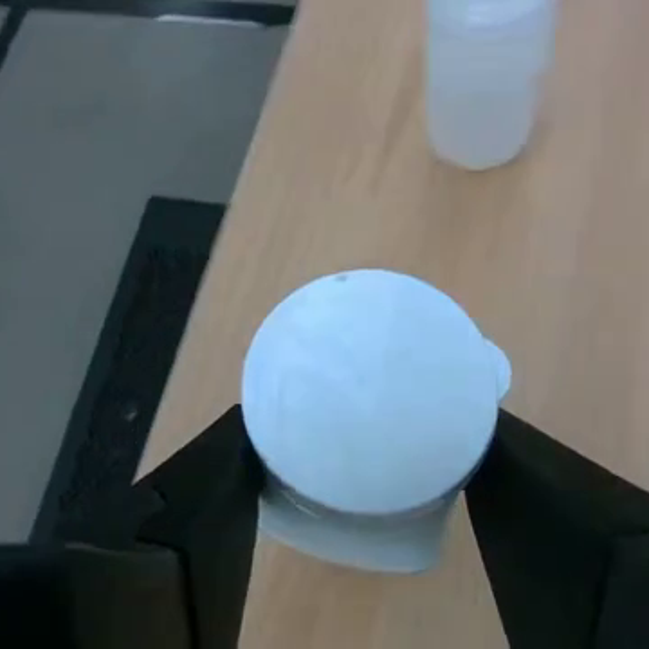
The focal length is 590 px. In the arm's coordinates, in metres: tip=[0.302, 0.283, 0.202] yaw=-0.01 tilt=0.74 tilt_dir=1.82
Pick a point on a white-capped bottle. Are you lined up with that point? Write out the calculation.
White-capped bottle: at (370, 390)
Where the gripper would land if lowered straight down: (355, 432)
Error right in the image ≈ 0.006 m
Error up in the image ≈ 0.001 m
Image right, in the arm's axes = (cos(yaw), sin(yaw)) = (cos(-0.01), sin(-0.01)) = (1.000, -0.010)
Image up, in the arm's axes = (-sin(yaw), cos(yaw)) = (0.010, 1.000)
Move = error right × image right + error up × image up = 0.006 × (1.000, -0.010) + 0.001 × (0.010, 1.000) = (0.006, 0.001) m
New position = tip + move = (0.302, 0.283) + (0.006, 0.001) = (0.308, 0.284) m
Distance to move = √(0.006² + 0.001²) = 0.006 m
Lined up (within 0.02 m)? 0.006 < 0.02, so yes
